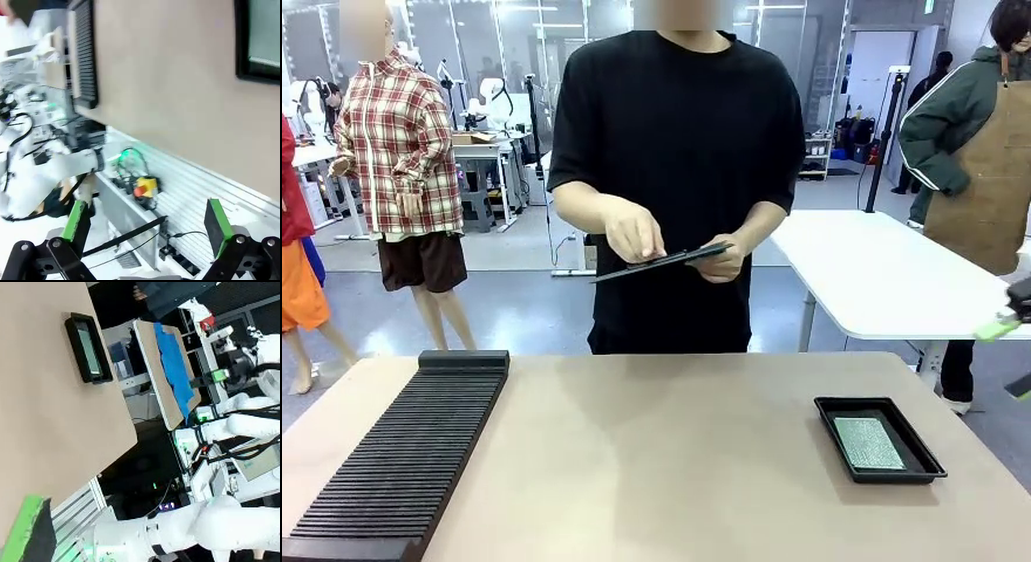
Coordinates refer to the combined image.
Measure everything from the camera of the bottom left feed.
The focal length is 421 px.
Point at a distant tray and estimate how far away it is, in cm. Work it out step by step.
Pixel: (78, 347)
Edge pixels: (77, 314), (99, 383)
Span in pixels = √((99 − 77)² + (383 − 314)²) = 72 px
Actual span ≈ 18.9 cm
Distance from the camera = focal length × actual span / span in pixels = 421 × 18.9 / 72 = 110.5 cm
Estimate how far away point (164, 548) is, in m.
1.060
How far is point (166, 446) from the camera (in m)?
2.127
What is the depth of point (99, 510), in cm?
118.2
